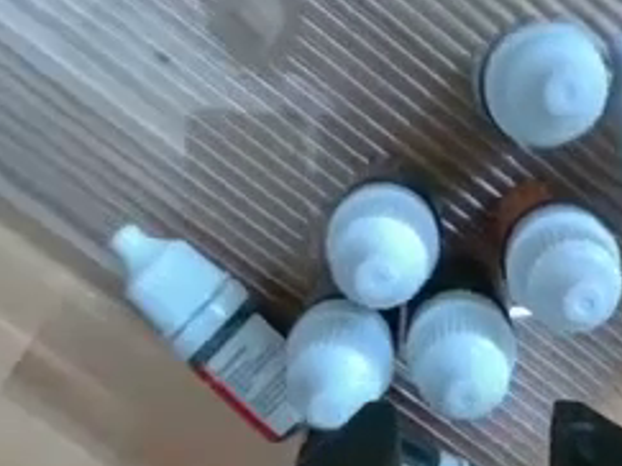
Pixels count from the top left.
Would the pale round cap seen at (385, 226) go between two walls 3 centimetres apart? Yes.
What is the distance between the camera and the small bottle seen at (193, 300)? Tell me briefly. It's 15 centimetres away.
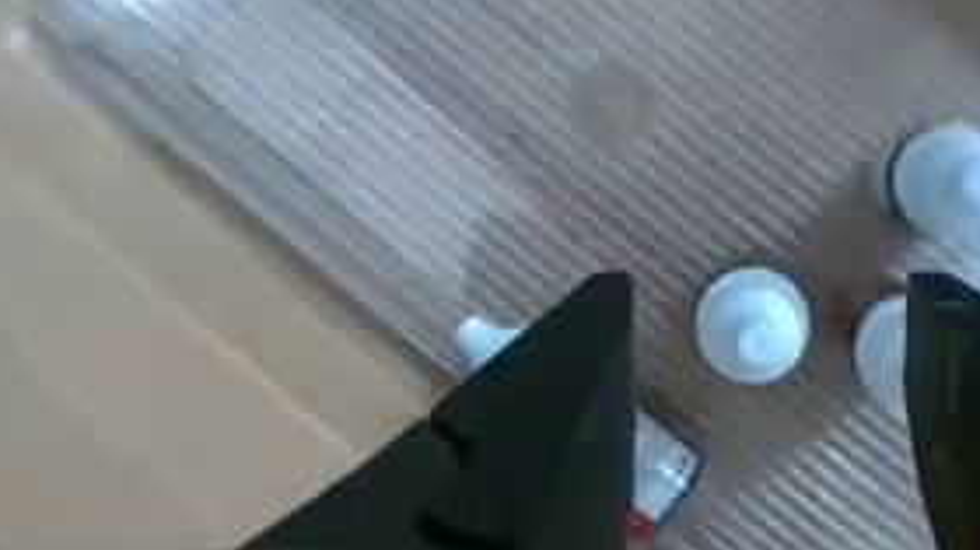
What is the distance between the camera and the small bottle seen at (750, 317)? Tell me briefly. It's 21 centimetres away.
